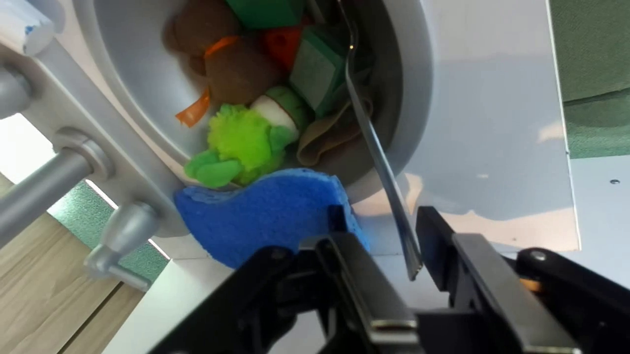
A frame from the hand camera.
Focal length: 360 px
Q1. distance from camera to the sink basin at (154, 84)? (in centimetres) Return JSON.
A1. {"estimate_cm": 19.7}

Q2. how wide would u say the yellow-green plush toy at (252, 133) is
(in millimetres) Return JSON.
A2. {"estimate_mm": 46}

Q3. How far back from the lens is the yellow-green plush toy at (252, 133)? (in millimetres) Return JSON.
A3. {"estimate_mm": 193}

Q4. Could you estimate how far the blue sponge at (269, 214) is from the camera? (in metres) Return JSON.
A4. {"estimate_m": 0.191}

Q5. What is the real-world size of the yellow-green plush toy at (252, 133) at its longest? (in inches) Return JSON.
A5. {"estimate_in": 2.7}

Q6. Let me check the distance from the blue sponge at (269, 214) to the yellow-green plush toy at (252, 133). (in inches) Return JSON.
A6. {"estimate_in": 1.7}

